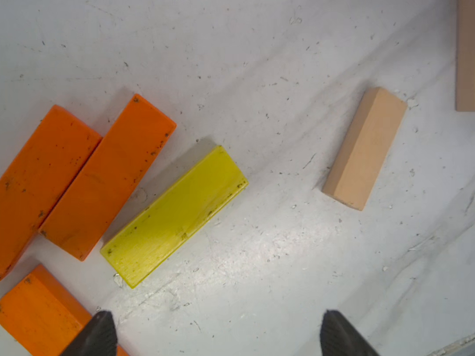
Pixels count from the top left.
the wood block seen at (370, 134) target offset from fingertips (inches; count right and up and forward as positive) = [4, 0, 5]
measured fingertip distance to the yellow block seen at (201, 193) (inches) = 3
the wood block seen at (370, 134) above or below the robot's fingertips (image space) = above
